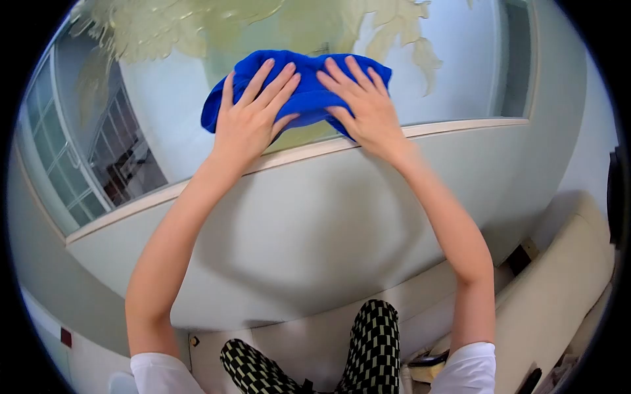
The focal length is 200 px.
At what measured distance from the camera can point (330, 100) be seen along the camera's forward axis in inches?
9.58

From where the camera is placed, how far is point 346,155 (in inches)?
13.00

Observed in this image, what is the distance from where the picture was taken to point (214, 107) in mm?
221

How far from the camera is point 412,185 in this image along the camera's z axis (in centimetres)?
25.9

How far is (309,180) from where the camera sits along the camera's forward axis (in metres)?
0.34

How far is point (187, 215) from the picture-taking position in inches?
7.88

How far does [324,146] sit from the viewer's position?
319mm

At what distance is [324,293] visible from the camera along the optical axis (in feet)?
2.34

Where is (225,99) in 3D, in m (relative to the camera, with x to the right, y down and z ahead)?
(-0.117, -0.127, 0.221)

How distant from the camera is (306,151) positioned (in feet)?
1.04

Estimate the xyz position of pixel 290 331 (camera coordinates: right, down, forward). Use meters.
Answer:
(-0.120, 0.611, 0.775)

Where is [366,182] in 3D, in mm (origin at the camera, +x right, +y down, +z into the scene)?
(95, -29, 372)
